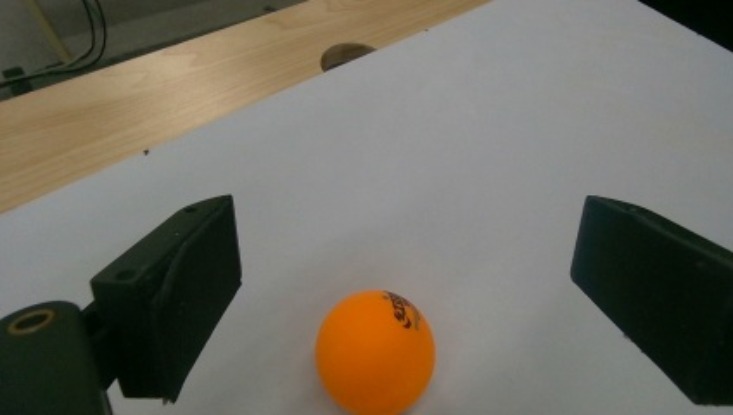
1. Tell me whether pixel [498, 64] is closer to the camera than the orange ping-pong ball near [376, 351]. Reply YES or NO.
NO
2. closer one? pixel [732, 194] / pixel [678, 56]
Measured from the camera, the closer of pixel [732, 194] and pixel [678, 56] is pixel [732, 194].
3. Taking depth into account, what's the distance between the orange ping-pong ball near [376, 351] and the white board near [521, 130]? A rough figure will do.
The distance separating the orange ping-pong ball near [376, 351] and the white board near [521, 130] is roughly 168 millimetres.
